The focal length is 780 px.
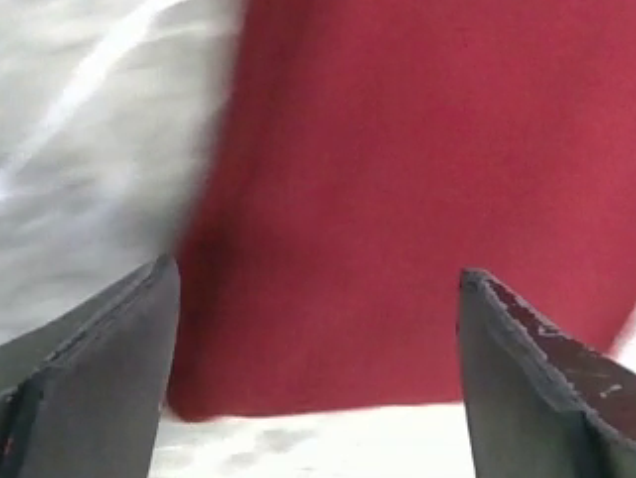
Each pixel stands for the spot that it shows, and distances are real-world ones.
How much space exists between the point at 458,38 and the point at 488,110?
27 mm

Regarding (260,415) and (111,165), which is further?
(260,415)

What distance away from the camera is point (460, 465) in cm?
34.0

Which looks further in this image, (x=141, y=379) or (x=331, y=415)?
(x=331, y=415)

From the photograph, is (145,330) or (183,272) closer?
(145,330)

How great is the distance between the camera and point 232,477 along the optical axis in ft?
0.88

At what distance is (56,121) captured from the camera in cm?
19.3

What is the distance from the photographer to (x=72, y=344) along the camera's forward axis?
0.337 feet

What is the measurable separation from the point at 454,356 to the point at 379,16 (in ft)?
0.40

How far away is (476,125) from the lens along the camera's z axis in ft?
0.80

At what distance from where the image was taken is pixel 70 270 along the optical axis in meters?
0.21

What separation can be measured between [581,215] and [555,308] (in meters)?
0.04

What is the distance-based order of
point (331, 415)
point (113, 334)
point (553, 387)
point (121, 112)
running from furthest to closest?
point (331, 415) → point (121, 112) → point (113, 334) → point (553, 387)

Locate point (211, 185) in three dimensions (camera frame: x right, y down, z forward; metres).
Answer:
(-0.030, -0.015, 0.221)

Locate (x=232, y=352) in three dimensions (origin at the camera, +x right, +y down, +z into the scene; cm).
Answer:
(-2.4, 3.2, 22.7)

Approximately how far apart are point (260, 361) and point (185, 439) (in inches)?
1.64

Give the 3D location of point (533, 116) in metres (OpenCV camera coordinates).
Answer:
(0.073, -0.042, 0.258)

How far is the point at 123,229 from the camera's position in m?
0.21

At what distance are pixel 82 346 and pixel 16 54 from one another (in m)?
0.11

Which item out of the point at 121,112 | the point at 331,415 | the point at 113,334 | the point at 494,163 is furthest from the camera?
the point at 331,415

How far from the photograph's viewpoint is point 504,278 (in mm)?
274

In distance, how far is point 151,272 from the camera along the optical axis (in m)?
0.14

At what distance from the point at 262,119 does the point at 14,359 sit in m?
0.13
